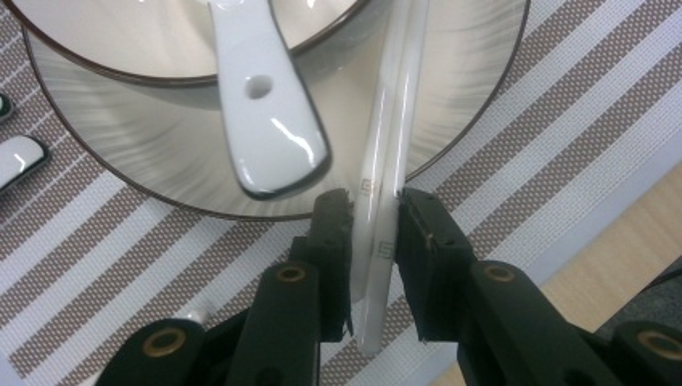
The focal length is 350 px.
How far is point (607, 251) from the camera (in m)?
0.160
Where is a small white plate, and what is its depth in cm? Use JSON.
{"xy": [148, 127], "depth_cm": 13.8}
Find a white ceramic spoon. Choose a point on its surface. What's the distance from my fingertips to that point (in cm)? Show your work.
Where the fingertips would meet: at (368, 213), depth ≈ 11.2 cm
White ceramic spoon: at (280, 153), depth ≈ 6.1 cm
Ahead = object depth - fingertip depth = 6.1 - 11.2 = -5.1 cm
Right of the fingertips ≈ -1.9 cm
Down from the fingertips ≈ -1.4 cm
Distance = sqrt(ahead^2 + right^2 + down^2) = sqrt((-5.1)^2 + (-1.9)^2 + (-1.4)^2) = 5.6 cm
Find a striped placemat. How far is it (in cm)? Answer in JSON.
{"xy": [116, 261], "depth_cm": 14.9}
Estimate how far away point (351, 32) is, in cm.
8.4
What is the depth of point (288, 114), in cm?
6.3
